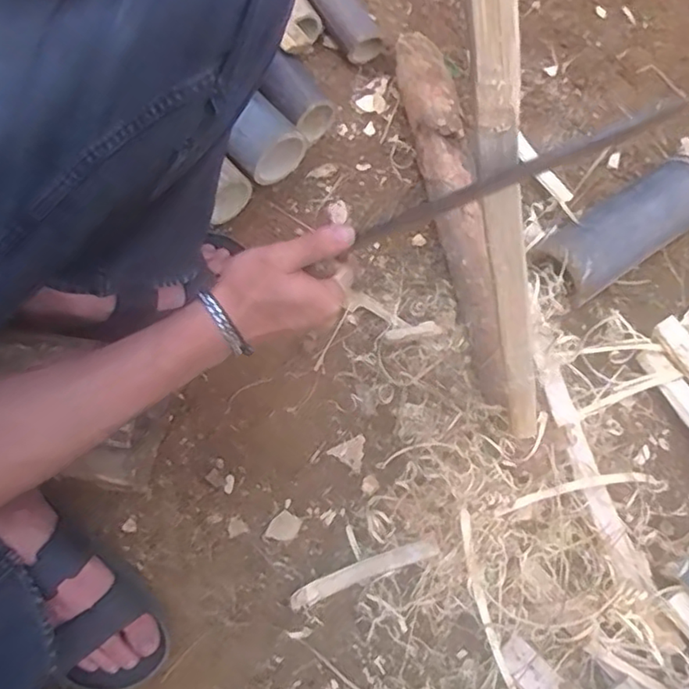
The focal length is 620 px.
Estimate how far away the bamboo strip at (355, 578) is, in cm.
66.3
